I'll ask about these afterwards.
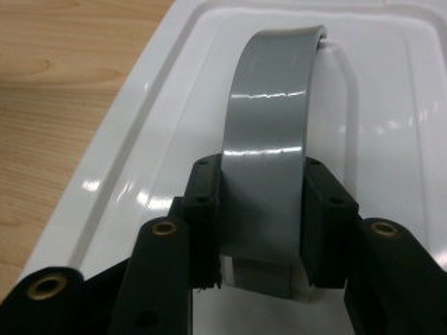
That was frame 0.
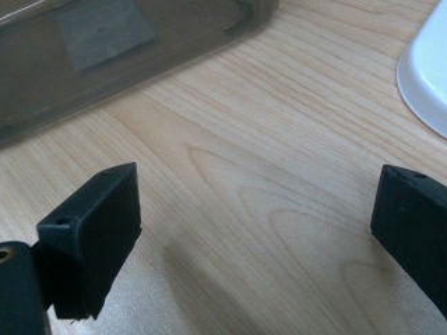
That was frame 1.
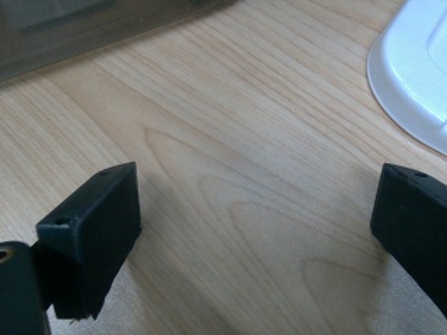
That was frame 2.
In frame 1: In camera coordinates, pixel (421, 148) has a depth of 11.7 cm.
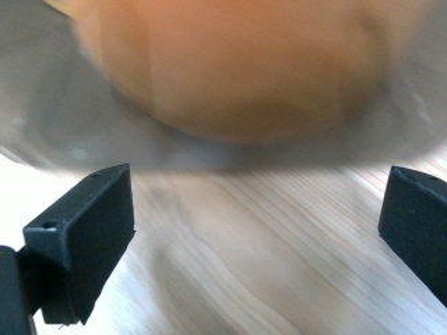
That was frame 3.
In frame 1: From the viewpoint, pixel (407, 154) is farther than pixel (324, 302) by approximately 2.3 cm.
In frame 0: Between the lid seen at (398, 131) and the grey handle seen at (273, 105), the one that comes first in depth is the grey handle.
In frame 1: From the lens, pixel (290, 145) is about 12.7 cm away.
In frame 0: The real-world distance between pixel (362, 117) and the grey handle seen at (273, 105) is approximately 6.9 cm.
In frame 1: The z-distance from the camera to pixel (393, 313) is 9.0 cm.
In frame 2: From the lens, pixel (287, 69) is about 13.5 cm away.
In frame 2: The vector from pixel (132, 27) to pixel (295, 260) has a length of 13.1 cm.
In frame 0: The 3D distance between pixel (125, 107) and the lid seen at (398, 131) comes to 13.4 cm.
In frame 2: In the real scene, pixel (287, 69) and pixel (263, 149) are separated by 4.4 cm, point to point.
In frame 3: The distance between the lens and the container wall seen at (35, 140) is 14.0 cm.
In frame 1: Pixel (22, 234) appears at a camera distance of 12.4 cm.
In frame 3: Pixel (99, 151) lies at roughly 13.7 cm from the camera.
